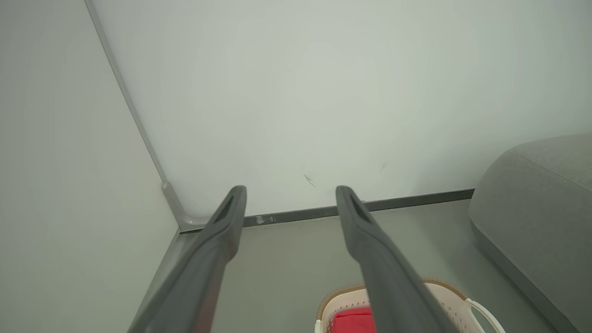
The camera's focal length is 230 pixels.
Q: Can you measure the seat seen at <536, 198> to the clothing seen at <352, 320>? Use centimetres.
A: 47 cm.
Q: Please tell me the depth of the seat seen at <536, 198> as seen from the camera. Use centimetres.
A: 45 cm.
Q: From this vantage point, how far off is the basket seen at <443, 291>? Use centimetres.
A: 45 cm.
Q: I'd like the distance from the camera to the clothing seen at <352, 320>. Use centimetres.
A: 46 cm.
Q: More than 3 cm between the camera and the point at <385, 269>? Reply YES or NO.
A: YES.
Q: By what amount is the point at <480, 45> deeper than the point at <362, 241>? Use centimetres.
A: 56 cm.
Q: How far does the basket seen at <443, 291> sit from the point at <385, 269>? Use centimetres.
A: 52 cm.
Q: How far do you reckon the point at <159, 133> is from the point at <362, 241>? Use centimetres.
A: 82 cm.
